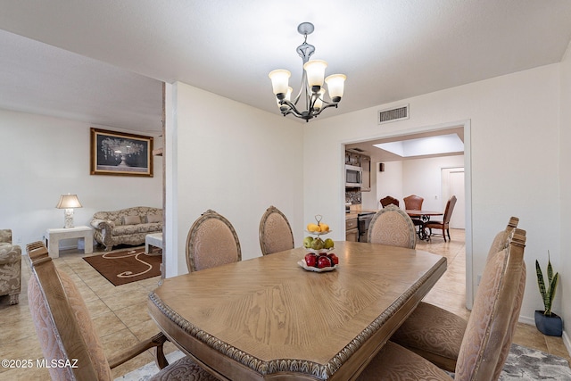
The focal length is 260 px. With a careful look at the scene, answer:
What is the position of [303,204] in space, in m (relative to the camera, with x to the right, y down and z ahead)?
(0.31, 0.24, 4.34)

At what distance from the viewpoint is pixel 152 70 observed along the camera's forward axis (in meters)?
2.50

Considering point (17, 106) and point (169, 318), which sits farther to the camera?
point (17, 106)

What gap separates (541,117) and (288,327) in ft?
9.86

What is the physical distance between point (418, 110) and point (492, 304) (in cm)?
300

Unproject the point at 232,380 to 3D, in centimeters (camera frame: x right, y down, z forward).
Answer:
(-16, 57, 77)

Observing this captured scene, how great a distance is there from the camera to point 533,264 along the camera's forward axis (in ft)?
7.90

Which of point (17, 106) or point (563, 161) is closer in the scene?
point (563, 161)

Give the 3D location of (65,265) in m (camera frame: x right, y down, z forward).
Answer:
(-3.67, 1.25, 4.31)

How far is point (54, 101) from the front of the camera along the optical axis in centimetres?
418

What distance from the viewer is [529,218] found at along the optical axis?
7.98 ft

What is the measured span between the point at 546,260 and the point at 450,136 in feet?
14.6

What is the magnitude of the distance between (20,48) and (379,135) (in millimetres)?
4073

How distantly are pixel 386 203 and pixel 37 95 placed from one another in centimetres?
756

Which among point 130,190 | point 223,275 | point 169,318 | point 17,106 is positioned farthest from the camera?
point 130,190

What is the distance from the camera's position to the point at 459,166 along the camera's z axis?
317 inches

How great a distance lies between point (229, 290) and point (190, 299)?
19 cm

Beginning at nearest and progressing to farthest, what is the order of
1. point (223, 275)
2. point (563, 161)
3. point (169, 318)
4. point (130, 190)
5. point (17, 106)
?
point (169, 318)
point (223, 275)
point (563, 161)
point (17, 106)
point (130, 190)

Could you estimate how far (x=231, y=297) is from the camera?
3.93ft

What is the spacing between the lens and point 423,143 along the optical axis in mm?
6570

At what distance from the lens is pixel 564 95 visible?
2.20m

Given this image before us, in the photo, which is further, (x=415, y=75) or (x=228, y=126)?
(x=228, y=126)

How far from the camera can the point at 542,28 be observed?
186 cm
